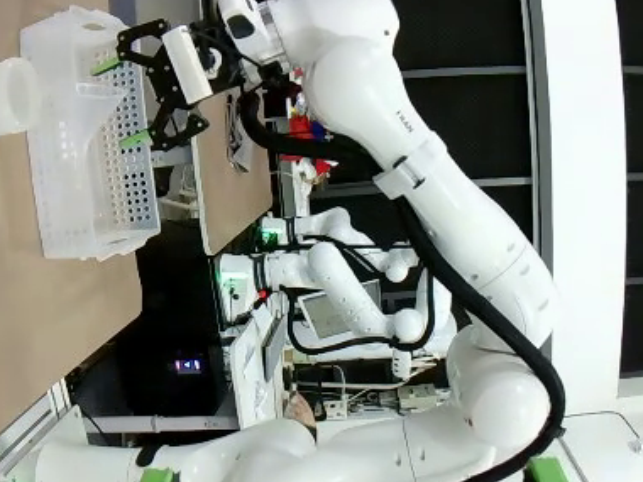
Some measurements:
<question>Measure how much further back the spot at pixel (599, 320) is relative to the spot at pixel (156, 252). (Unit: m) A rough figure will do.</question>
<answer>1.8</answer>
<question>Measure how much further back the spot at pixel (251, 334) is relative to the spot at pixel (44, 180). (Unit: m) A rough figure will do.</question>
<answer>1.4</answer>
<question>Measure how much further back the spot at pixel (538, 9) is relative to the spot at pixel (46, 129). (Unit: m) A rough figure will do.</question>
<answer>3.4</answer>
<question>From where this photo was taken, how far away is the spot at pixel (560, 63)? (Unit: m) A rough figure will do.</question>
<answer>4.1</answer>
